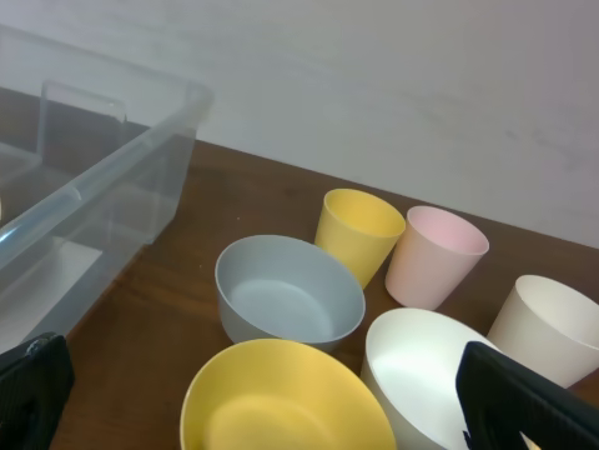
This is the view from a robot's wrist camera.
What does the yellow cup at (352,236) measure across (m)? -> 0.068
